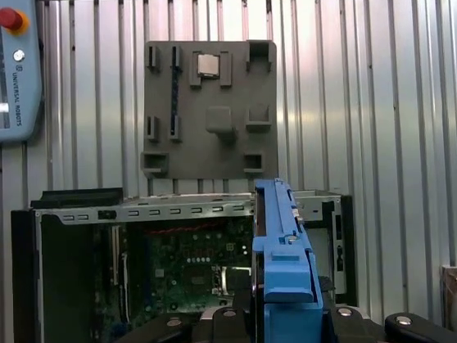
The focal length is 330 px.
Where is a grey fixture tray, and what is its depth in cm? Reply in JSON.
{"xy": [210, 110], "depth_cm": 37.2}
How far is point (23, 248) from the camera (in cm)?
33.5
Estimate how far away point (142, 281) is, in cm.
46.4
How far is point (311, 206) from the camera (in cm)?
34.4
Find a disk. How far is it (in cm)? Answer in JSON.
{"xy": [282, 244], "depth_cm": 15.5}
